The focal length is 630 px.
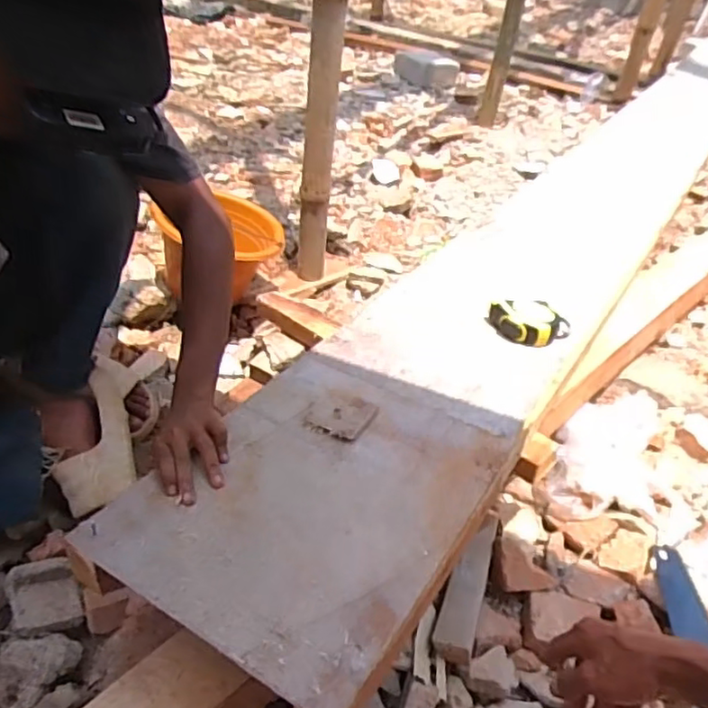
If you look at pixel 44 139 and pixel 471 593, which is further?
pixel 471 593

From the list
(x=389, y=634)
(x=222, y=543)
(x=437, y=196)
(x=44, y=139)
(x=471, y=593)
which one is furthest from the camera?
(x=437, y=196)

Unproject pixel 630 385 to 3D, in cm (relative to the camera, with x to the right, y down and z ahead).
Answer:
(53.6, 6.2, 121.0)

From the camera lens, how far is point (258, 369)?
3.671 ft

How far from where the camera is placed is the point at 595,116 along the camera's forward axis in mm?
2514

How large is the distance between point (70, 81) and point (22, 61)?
0.039m

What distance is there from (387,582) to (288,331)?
1.959 feet

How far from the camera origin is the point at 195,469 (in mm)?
709

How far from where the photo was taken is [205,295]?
2.748ft

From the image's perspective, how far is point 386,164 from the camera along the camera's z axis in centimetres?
194.9

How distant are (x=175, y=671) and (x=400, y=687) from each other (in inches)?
11.20

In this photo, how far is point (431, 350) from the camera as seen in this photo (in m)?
0.955

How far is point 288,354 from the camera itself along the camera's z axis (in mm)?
1111

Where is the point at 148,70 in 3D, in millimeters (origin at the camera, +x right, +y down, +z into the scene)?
(-190, -262, 596)

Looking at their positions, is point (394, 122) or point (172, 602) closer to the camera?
point (172, 602)

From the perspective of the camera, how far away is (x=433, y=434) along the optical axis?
2.570ft

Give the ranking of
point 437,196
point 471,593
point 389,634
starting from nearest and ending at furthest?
1. point 389,634
2. point 471,593
3. point 437,196

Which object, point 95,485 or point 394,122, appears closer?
point 95,485

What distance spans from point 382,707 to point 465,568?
211mm

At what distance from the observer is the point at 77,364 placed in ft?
3.154

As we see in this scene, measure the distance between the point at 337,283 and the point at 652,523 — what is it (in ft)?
2.704

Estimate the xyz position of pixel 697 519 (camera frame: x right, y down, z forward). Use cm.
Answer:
(54.5, 26.2, 97.8)

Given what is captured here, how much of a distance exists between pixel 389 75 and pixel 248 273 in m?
1.717
